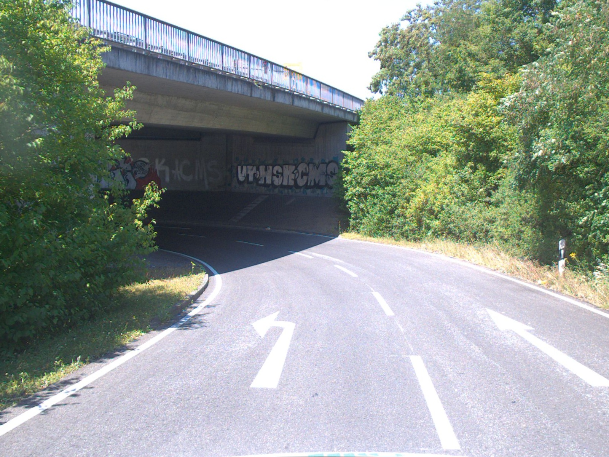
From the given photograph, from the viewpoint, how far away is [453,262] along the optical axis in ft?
61.4

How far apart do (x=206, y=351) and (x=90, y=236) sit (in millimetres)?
2756

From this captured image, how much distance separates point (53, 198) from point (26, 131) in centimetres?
109

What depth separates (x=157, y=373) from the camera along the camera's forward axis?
255 inches

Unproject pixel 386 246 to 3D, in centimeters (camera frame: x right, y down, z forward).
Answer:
(342, 69, 2534)

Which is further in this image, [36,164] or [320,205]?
[320,205]

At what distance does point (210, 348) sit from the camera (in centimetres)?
774

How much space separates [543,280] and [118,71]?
11.1m

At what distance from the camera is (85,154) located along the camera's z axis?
8.90 meters

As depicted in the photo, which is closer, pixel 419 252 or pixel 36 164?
pixel 36 164

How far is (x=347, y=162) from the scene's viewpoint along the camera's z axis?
32.3 meters

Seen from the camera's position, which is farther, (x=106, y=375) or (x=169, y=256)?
(x=169, y=256)

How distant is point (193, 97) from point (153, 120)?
1692mm

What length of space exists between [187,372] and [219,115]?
20610 mm

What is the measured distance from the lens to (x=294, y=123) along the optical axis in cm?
3504

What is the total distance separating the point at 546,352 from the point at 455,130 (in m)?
18.3

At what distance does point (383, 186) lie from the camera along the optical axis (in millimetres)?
28683

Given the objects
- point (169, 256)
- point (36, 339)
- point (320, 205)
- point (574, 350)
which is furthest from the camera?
point (320, 205)

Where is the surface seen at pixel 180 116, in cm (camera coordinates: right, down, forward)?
(-464, -401, 2324)

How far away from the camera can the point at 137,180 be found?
47769mm

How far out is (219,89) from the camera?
65.7 ft

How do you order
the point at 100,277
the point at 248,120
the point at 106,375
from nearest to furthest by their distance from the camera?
the point at 106,375 → the point at 100,277 → the point at 248,120

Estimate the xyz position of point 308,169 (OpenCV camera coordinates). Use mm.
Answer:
(287, -3673, 40224)
